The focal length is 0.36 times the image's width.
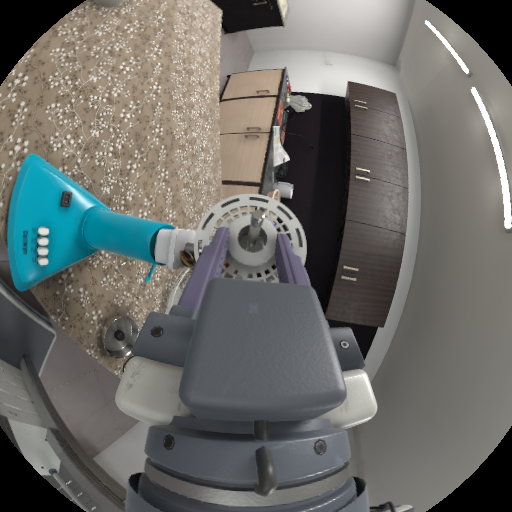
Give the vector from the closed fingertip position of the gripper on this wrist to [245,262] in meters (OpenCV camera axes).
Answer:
(-0.005, 0.021, -0.012)

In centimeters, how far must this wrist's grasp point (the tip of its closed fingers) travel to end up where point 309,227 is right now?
185.6

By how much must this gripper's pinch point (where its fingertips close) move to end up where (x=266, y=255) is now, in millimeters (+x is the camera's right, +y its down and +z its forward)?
(12, 16, -10)

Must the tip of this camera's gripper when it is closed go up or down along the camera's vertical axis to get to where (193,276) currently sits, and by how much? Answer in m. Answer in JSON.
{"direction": "down", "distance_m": 0.027}

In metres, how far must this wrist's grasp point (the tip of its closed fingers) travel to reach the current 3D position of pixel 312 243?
1.846

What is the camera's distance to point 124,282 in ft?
1.540

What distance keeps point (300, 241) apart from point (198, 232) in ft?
0.341

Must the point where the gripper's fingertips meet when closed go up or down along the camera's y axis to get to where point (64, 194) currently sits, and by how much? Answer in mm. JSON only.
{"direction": "up", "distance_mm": 97}

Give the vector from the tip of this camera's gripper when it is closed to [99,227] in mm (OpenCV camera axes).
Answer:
(-263, -33, 66)

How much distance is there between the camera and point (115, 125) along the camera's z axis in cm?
29.8

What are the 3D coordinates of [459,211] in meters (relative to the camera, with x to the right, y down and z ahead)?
(1.730, -0.378, 0.846)

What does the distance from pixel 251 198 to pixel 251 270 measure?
0.079 metres

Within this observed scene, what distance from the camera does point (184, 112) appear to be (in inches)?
20.22

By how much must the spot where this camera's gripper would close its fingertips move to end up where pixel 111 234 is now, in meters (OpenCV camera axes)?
(-0.219, -0.017, 0.056)

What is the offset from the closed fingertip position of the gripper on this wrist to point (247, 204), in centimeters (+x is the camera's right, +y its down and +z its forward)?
(-0.5, -3.7, 1.6)

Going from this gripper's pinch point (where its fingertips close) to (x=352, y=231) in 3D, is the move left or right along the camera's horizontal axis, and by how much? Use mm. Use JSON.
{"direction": "right", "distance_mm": 858}

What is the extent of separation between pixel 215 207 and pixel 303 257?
101mm

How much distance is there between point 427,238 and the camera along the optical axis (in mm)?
1372

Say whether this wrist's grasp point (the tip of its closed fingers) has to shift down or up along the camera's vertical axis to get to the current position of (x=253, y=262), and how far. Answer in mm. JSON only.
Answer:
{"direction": "down", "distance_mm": 21}

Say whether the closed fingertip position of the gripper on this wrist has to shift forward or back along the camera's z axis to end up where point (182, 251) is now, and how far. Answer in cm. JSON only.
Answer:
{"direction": "forward", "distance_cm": 4.9}
